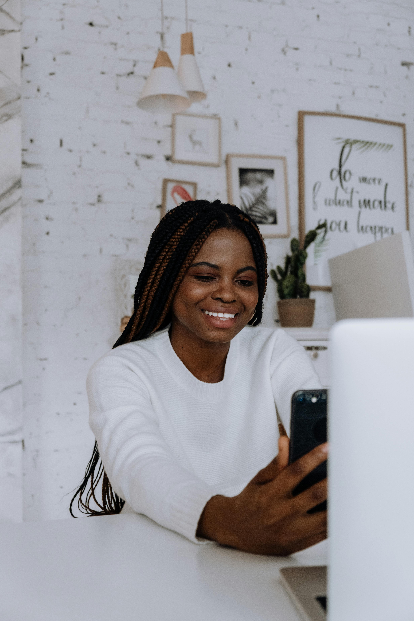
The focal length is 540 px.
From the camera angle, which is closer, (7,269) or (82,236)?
(7,269)

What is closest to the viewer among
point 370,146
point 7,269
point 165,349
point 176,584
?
point 176,584

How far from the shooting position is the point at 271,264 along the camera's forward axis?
8.75 ft

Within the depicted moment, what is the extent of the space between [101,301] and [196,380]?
1.38m

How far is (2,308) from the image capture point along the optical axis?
1969mm

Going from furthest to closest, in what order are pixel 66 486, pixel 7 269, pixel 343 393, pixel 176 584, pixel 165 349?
pixel 66 486 > pixel 7 269 > pixel 165 349 > pixel 176 584 > pixel 343 393

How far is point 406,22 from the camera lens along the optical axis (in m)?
2.91

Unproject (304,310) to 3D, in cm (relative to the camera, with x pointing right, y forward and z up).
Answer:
(44, 241, 0)

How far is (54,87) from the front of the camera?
2.42 m

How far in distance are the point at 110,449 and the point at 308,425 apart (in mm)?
369

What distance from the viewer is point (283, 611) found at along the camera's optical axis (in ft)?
1.56

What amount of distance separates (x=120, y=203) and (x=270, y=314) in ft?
2.93

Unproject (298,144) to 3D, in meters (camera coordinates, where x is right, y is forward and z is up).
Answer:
(0.46, 2.72, 0.84)

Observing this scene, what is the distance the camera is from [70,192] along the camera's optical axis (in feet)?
7.96

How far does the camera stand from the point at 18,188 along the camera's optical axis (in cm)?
203

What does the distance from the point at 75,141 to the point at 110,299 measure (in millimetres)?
738

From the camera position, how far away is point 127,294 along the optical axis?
93.6 inches

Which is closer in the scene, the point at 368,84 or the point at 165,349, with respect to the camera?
the point at 165,349

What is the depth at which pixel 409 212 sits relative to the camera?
290 centimetres

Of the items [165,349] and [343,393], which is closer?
[343,393]

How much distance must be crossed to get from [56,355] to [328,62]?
2011 millimetres

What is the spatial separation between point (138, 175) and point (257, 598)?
2230 millimetres

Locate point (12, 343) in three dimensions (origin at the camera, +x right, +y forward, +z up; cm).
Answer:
(-72, 198, -12)
